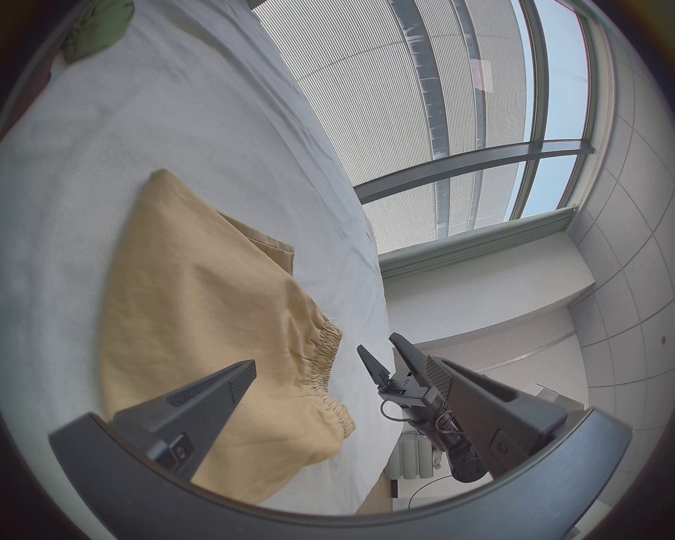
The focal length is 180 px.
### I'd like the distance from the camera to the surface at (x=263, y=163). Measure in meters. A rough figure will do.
0.26 m, roughly.

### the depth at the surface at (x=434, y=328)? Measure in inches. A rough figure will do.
The surface at (x=434, y=328) sits about 66 in away.

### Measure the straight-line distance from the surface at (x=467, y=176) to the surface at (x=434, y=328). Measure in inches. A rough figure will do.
The distance is about 56 in.

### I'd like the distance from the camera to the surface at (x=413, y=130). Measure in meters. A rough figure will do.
Depth: 0.96 m.

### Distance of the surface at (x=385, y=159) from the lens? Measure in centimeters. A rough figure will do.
About 115 cm.

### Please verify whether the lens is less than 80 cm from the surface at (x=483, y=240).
no

